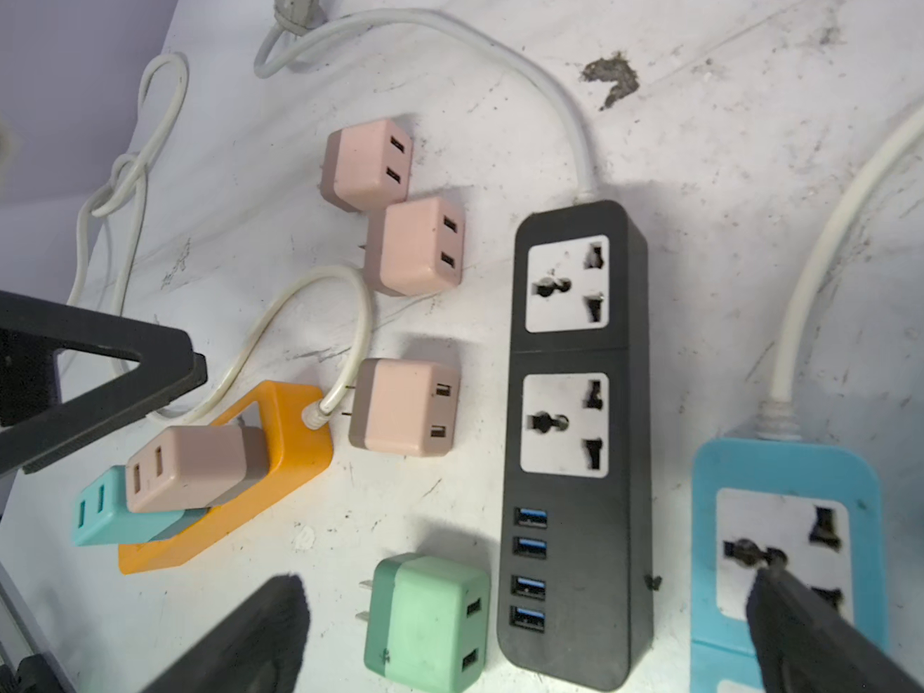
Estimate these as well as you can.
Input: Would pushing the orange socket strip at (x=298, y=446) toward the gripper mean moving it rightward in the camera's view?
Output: yes
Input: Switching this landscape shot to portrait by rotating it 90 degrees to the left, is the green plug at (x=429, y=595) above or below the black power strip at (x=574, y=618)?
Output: below
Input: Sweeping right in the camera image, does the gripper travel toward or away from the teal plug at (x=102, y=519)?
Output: away from
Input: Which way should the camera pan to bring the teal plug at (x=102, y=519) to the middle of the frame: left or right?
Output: left
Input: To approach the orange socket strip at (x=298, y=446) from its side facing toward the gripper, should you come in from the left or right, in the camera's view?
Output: right
